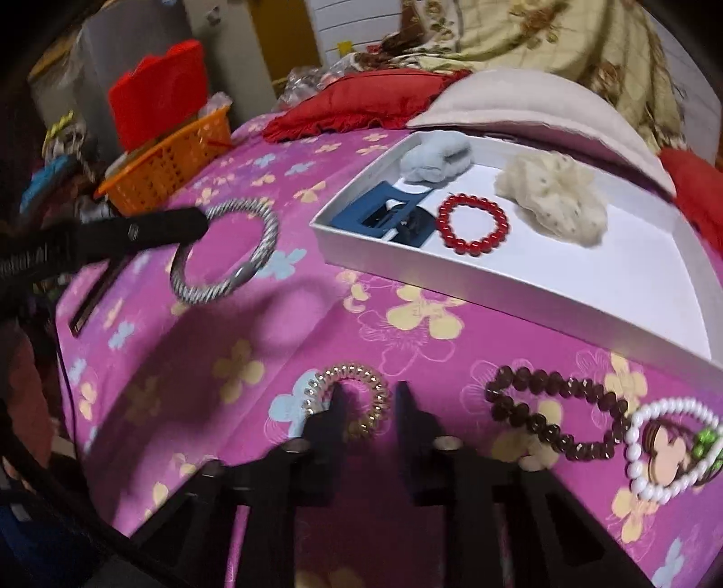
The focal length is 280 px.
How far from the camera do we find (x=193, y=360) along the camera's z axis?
160mm

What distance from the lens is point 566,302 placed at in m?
0.106

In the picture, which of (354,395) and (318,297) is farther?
(318,297)

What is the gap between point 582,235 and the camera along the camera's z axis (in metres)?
0.150

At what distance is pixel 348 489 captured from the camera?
0.103 metres

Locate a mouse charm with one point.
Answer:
[668,445]

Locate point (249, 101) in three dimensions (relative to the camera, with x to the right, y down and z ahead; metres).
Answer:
(-0.652, -1.251, 1.112)

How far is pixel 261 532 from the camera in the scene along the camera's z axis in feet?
0.149

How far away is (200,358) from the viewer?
0.523 feet

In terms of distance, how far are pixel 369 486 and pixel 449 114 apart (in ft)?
1.415

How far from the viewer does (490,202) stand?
7.48 inches

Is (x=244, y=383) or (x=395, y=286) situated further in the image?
(x=395, y=286)

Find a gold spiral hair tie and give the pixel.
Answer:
(350, 402)

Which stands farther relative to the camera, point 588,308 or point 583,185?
point 583,185

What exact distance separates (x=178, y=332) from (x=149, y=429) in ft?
0.254

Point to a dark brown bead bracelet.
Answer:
(556, 406)

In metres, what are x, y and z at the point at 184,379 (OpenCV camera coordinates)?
(-0.117, 0.038, 0.151)

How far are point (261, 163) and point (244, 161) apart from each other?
0.245ft

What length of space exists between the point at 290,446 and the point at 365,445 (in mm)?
46

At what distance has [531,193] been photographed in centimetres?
16.2

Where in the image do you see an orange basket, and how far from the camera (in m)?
[172, 162], 0.357 m
